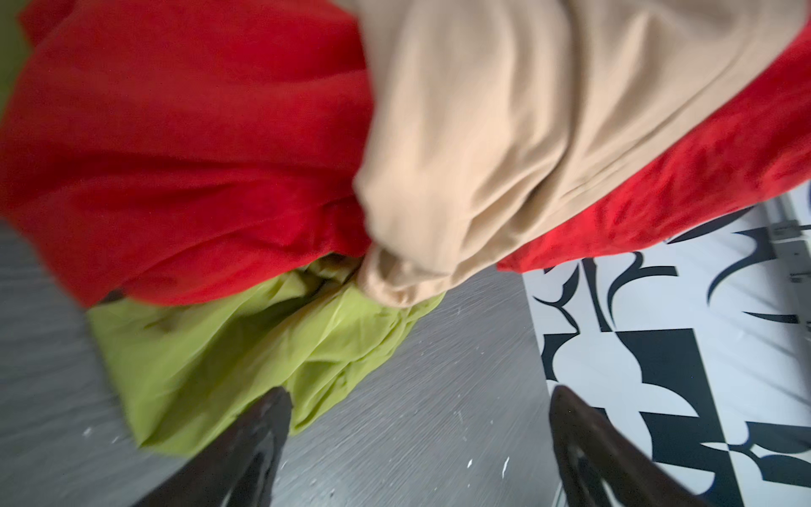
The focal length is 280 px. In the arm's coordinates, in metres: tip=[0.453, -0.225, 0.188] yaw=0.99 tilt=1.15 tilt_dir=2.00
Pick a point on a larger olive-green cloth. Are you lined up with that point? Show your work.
Larger olive-green cloth: pixel (300, 333)
Spot straight below the gripper: (243, 396)
Offset right in the image ≈ 0.023 m
Offset up in the image ≈ 0.036 m
Image right, in the arm's axes = (cos(yaw), sin(yaw)) = (cos(0.99), sin(0.99)) = (0.549, 0.836)
Image up, in the arm's axes = (-sin(yaw), cos(yaw)) = (-0.836, 0.549)
Move = offset right × image right + offset up × image up = 0.023 × (0.549, 0.836) + 0.036 × (-0.836, 0.549) = (-0.017, 0.039) m
Target = tip + move = (0.453, -0.225) + (-0.017, 0.039) = (0.436, -0.186) m
Length of the move = √((-0.017)² + 0.039²) = 0.043 m
Lined up (within 0.02 m)? 0.043 ≥ 0.02, so no
